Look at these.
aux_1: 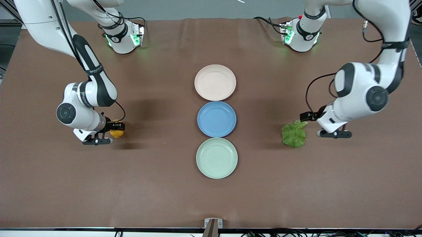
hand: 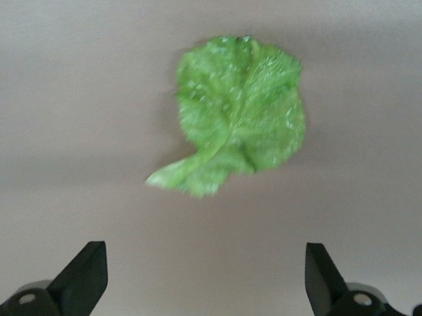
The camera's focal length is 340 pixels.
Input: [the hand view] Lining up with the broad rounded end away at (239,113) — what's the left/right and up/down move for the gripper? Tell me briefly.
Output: That's 21 millimeters to the right and 69 millimeters up.
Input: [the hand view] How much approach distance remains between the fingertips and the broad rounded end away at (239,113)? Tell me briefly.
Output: Around 141 millimeters forward.
